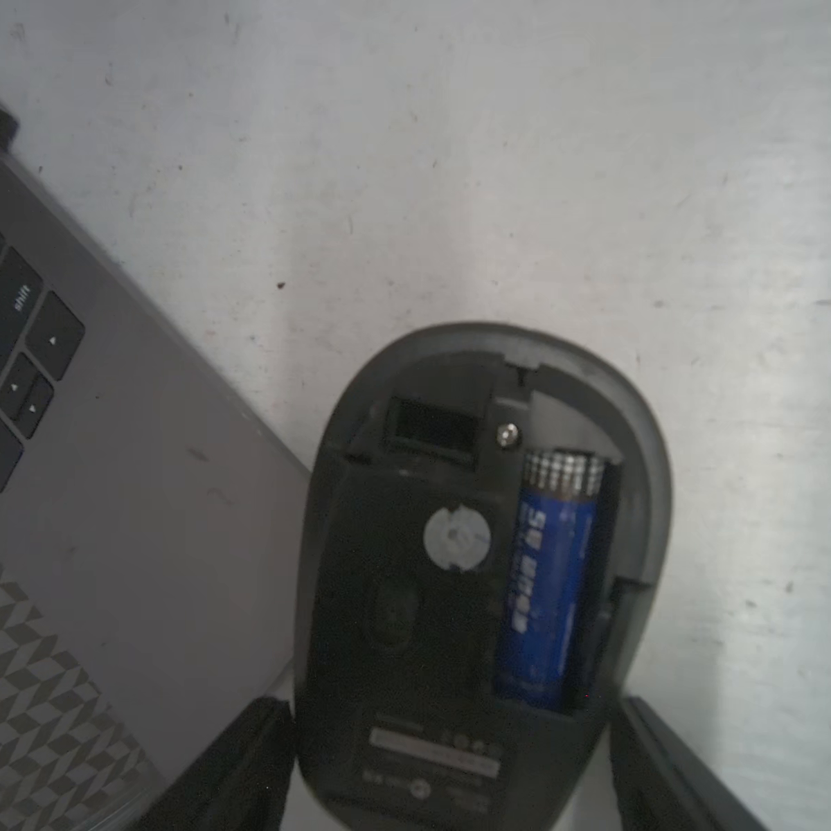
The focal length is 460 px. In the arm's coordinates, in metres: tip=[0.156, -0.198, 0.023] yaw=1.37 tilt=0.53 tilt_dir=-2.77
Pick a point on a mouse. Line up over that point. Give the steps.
Mouse: at (410, 612)
Going straight down, the gripper lands at: (406, 694)
Offset right in the image ≈ 0.005 m
Offset up in the image ≈ 0.021 m
Image right, in the arm's axes = (cos(yaw), sin(yaw)) = (cos(1.37), sin(1.37)) = (0.199, 0.980)
Image up, in the arm's axes = (-sin(yaw), cos(yaw)) = (-0.980, 0.199)
Move = offset right × image right + offset up × image up = 0.005 × (0.199, 0.980) + 0.021 × (-0.980, 0.199) = (-0.020, 0.009) m
Target = tip + move = (0.156, -0.198) + (-0.020, 0.009) = (0.136, -0.189) m
Distance to move = √((-0.020)² + 0.009²) = 0.022 m
Lined up before moving (within 0.02 m)? 0.022 ≥ 0.02, so no
